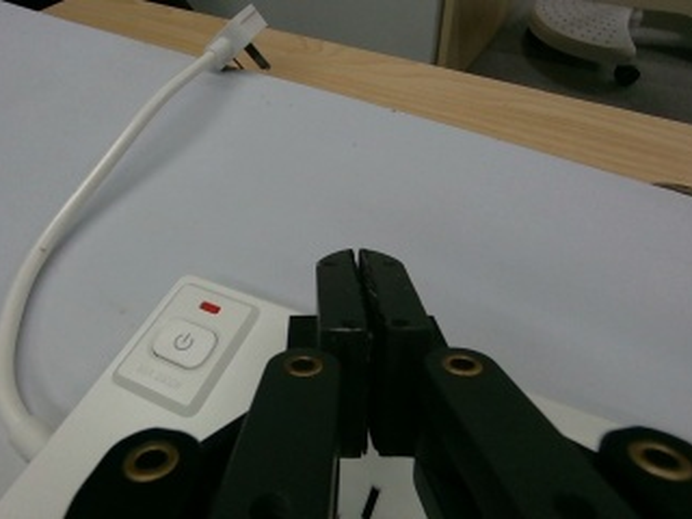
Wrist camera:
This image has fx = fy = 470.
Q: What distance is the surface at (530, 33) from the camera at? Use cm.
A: 168.9 centimetres.
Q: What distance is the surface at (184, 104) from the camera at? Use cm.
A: 27.2 centimetres.
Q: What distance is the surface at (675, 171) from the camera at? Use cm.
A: 25.6 centimetres.
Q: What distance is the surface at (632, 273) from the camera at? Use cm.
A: 18.4 centimetres.
